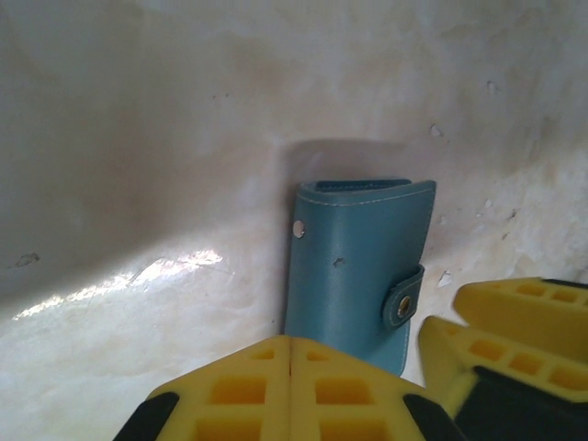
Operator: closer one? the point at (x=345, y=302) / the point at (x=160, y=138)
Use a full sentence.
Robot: From the camera's viewpoint, the closer of the point at (x=345, y=302) and the point at (x=160, y=138) is the point at (x=160, y=138).
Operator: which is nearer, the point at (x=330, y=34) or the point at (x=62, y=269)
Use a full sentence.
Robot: The nearer to the camera, of the point at (x=330, y=34) and the point at (x=62, y=269), is the point at (x=62, y=269).
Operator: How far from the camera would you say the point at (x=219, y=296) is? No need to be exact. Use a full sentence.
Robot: The picture puts the point at (x=219, y=296) at a depth of 14 centimetres.
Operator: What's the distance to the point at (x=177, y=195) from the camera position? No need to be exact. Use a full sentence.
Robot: The range from the camera to the point at (x=177, y=195) is 12 centimetres.
